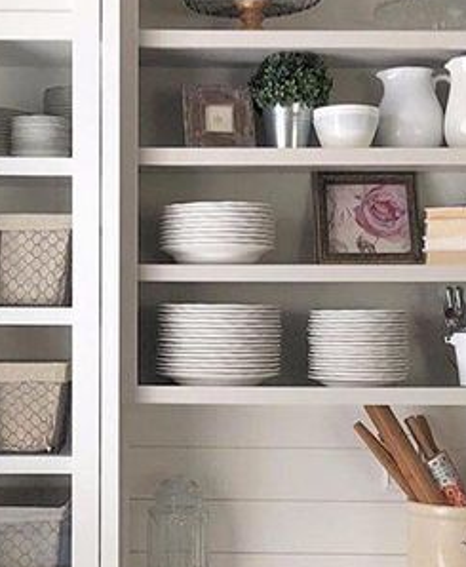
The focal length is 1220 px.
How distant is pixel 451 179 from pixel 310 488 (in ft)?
2.45

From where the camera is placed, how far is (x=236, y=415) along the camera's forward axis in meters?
2.72

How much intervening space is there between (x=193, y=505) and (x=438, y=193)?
0.87 meters

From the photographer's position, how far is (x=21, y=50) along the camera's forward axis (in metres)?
2.37

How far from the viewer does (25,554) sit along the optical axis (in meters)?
2.34

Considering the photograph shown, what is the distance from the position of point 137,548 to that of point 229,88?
1025 mm

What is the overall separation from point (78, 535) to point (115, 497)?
0.10 metres

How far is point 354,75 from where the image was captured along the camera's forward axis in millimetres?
2764

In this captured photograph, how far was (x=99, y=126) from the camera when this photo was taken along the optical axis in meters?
2.38

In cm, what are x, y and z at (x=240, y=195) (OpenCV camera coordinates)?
(2, -19, 272)

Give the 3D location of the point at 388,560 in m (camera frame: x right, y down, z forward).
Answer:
(0.35, 0.61, 2.72)

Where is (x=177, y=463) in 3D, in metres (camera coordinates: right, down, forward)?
(-0.12, 0.40, 2.70)

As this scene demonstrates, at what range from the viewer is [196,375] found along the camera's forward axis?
8.04 feet

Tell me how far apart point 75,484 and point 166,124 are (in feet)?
2.83

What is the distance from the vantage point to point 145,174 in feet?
8.90

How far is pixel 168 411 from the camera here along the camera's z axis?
8.87 feet

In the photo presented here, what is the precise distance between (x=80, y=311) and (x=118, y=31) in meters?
0.54

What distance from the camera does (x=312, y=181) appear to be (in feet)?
8.81
